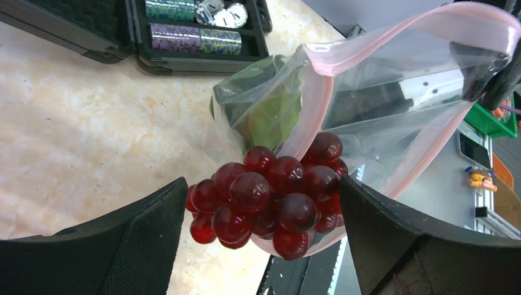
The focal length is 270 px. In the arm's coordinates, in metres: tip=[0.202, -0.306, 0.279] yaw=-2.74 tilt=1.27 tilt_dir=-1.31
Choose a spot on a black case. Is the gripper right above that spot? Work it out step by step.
Black case: pixel (118, 32)
Spot straight below the gripper: (264, 182)
Error right in the image ≈ -0.127 m
Error up in the image ≈ 0.235 m
Image right, in the arm's axes = (cos(yaw), sin(yaw)) = (cos(-2.74), sin(-2.74)) = (-0.920, -0.391)
Image up, in the arm's axes = (-sin(yaw), cos(yaw)) = (0.391, -0.920)
Move = error right × image right + error up × image up = -0.127 × (-0.920, -0.391) + 0.235 × (0.391, -0.920) = (0.209, -0.167) m
Goal = tip + move = (0.202, -0.306) + (0.209, -0.167) = (0.411, -0.473) m
Length of the move = √(0.209² + (-0.167)²) = 0.268 m
Lined up (within 0.02 m)? 0.268 ≥ 0.02, so no
